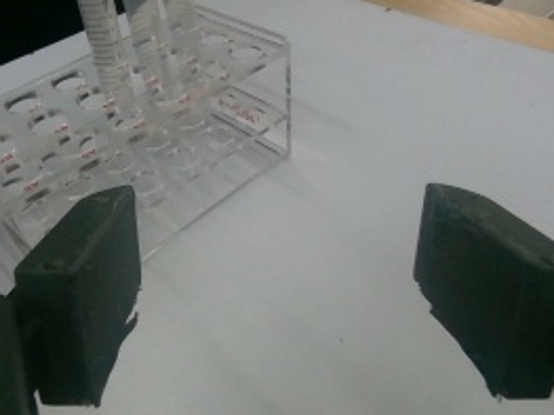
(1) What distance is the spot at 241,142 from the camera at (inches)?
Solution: approximately 9.6 inches
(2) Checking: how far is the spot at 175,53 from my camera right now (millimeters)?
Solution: approximately 235 millimeters
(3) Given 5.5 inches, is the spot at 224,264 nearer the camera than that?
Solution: nope
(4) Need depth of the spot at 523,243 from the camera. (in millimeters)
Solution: approximately 78 millimeters
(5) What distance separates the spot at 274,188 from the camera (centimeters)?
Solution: approximately 25.9 centimeters
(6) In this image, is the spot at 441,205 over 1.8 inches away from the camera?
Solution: yep
